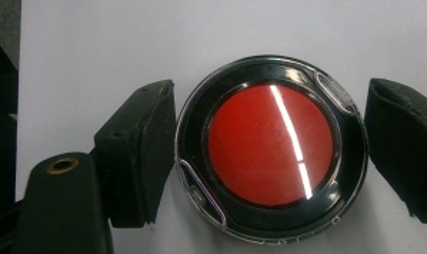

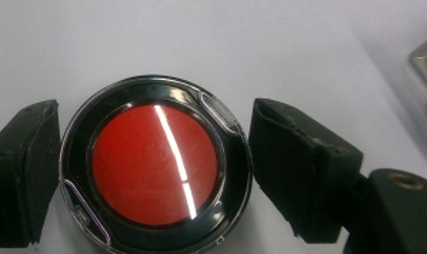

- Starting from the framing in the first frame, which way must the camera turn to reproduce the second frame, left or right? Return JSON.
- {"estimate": "right"}
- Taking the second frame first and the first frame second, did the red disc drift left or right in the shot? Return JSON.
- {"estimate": "right"}
